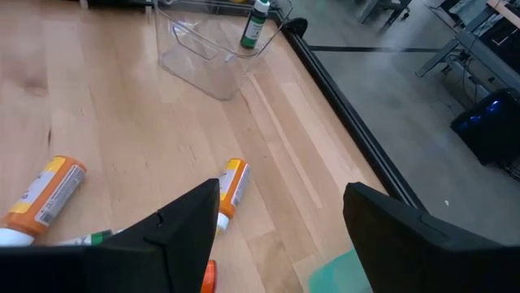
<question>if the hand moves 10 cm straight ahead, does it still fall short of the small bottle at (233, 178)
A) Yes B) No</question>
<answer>A</answer>
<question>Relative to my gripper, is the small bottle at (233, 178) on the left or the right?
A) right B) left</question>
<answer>B</answer>
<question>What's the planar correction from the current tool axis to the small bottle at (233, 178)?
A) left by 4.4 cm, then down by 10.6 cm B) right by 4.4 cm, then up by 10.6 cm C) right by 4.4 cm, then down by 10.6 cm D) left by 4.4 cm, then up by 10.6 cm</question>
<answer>A</answer>
